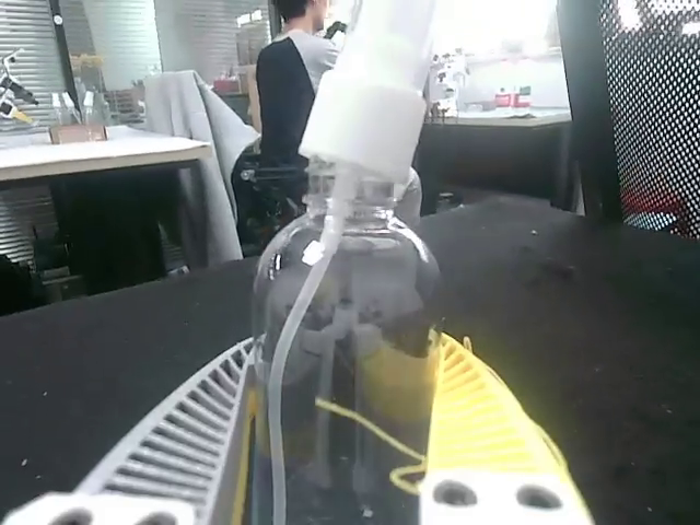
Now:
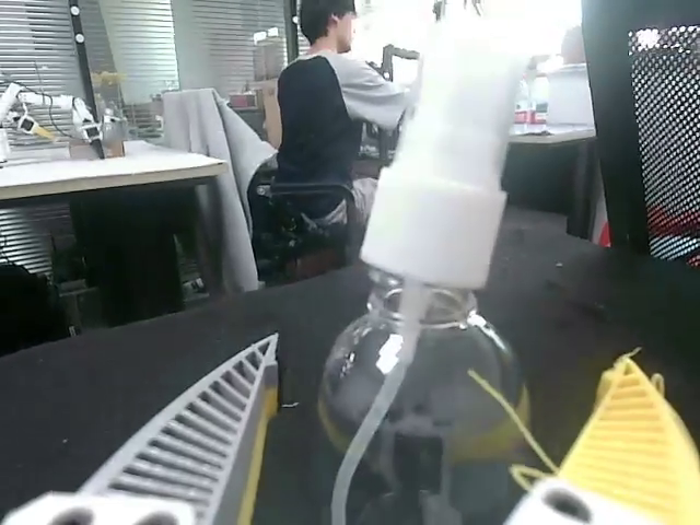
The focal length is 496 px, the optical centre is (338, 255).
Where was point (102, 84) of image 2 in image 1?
[81, 67]
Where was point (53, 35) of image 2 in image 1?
[30, 16]
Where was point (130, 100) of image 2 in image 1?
[112, 86]
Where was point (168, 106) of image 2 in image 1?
[150, 90]
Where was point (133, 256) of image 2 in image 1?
[117, 241]
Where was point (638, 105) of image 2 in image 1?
[610, 72]
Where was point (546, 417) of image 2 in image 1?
[510, 363]
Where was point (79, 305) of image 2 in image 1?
[63, 293]
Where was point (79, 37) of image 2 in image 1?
[57, 19]
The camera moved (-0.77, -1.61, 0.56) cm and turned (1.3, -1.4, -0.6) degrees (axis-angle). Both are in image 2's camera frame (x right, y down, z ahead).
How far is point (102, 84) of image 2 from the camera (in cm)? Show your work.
Match in image 1: (81, 67)
Lens distortion: small
Without the rotation = (81, 67) rotated by (-1.3, 1.4, 0.6) degrees = (100, 79)
Shift in y = 79 - 84 = -5 px, too small to triangulate
Estimated depth ~ 198.7 cm
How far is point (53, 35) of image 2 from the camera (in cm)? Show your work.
Match in image 1: (30, 16)
Lens distortion: small
Without the rotation = (30, 16) rotated by (-1.3, 1.4, 0.6) degrees = (52, 30)
Shift in y = 30 - 35 = -5 px, too small to triangulate
Estimated depth ~ 181.9 cm
